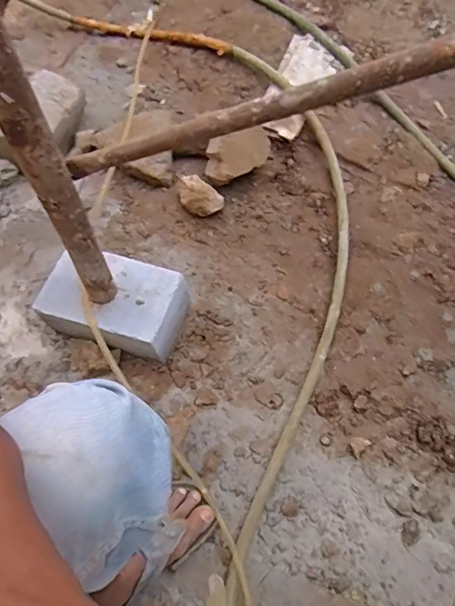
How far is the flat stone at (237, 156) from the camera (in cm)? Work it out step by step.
Endpoints: (204, 168), (270, 148)
Actual size ≈ 13.2 cm
Size in pixels = √((270 − 204)² + (168 − 148)²) = 69 px
Focal length ≈ 480 px
Distance = focal length × actual size / size in pixels = 480 × 13.2 / 69 = 91.8 cm
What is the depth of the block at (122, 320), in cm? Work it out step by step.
Endpoints: (46, 279), (184, 321)
Actual size ≈ 23.8 cm
Size in pixels = √((184 − 46)² + (321 − 279)²) = 144 px
Distance = focal length × actual size / size in pixels = 480 × 23.8 / 144 = 79.3 cm
